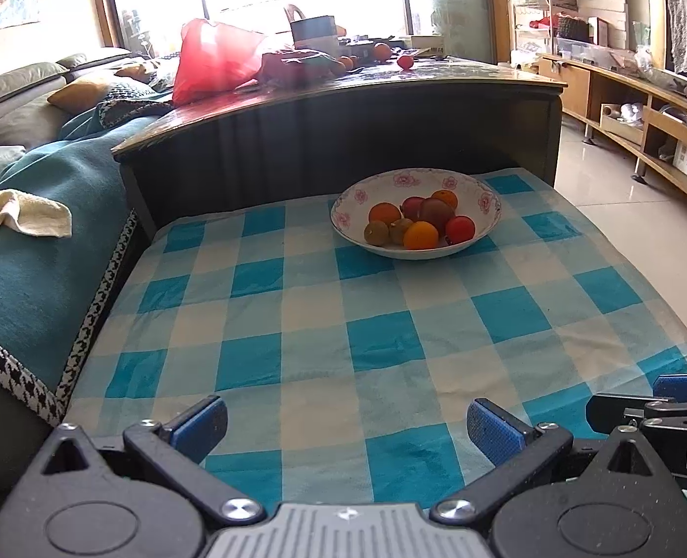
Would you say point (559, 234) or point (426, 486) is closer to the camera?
point (426, 486)

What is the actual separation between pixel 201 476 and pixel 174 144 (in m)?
0.46

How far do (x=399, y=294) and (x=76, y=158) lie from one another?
0.45 metres

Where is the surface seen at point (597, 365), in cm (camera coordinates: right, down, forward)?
(19.4, 6.1, 22.6)

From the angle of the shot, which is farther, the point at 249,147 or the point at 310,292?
the point at 249,147

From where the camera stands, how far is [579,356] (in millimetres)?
237

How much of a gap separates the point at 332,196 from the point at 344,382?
29.9 cm

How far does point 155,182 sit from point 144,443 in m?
0.47

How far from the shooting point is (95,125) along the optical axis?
0.63 metres

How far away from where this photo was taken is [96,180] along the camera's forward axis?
0.38 m

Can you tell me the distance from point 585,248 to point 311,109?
353mm

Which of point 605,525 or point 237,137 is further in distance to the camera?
point 237,137

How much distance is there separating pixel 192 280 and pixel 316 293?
150mm

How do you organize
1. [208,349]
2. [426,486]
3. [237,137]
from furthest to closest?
[237,137] → [208,349] → [426,486]

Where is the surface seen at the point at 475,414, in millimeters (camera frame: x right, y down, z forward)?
(50, 50, 126)

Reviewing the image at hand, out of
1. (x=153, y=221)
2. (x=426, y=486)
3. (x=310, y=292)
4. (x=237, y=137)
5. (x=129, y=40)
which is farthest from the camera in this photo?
(x=129, y=40)

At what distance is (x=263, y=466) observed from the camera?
213 millimetres

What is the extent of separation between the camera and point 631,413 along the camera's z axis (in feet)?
0.35

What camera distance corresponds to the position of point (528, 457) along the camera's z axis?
0.233ft

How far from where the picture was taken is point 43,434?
22.0cm

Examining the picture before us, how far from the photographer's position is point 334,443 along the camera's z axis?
0.729ft

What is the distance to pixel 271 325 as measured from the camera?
1.042ft

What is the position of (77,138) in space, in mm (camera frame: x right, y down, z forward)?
(-623, -351, 655)
